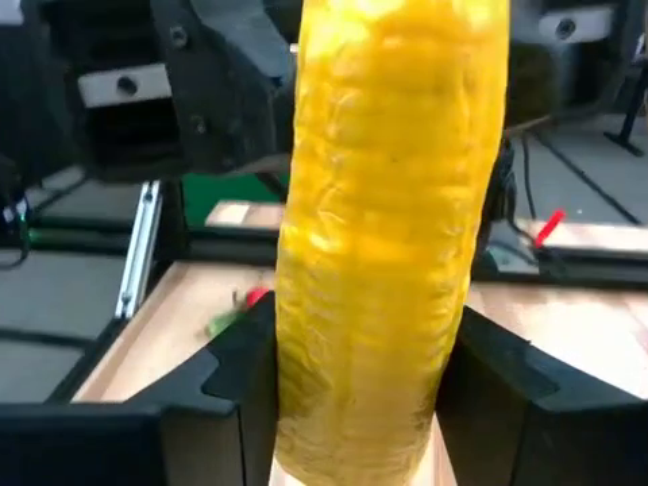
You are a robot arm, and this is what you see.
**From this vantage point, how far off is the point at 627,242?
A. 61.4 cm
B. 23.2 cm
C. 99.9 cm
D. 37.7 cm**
A

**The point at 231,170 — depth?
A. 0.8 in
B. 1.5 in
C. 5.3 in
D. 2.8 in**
C

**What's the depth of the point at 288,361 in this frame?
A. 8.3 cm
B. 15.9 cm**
A

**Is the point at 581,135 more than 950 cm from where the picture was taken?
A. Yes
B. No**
B

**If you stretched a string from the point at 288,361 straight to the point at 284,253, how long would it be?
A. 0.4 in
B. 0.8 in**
B

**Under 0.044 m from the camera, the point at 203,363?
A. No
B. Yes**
A

